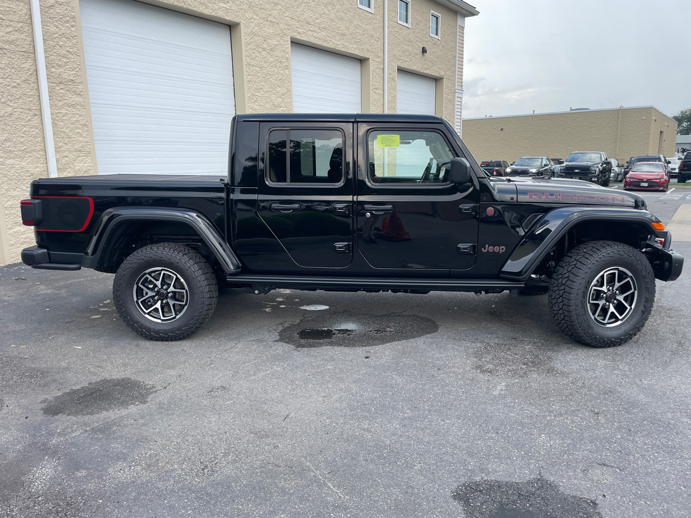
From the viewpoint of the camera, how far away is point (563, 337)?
4.38m

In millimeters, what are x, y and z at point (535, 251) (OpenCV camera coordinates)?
(1586, -63, 4012)

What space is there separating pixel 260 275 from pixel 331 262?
0.67 m

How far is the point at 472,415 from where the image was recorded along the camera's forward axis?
3051mm

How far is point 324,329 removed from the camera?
463 cm

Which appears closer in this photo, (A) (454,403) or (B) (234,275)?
(A) (454,403)

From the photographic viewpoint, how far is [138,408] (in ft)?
10.4

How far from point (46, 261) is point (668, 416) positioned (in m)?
5.05

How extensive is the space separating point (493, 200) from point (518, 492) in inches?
95.2

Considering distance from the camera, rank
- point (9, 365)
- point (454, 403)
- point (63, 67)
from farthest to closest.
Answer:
point (63, 67), point (9, 365), point (454, 403)

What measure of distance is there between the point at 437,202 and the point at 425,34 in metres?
15.5

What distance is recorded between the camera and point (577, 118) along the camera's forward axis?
4828 cm

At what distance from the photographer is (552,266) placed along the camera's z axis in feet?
14.4

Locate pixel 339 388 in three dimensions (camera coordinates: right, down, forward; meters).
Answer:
(-0.04, 0.92, 3.41)

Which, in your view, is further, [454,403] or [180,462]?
[454,403]

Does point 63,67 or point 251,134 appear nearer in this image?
point 251,134

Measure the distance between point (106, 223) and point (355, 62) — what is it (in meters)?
12.1

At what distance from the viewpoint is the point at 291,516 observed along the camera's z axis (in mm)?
2188

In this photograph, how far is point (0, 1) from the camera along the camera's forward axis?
23.5ft

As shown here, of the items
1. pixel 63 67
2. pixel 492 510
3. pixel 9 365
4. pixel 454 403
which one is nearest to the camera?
pixel 492 510

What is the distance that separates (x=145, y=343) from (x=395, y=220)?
249cm

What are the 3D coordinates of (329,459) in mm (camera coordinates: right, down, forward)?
(-88, 1087, 2613)

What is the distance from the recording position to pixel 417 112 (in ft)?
58.6
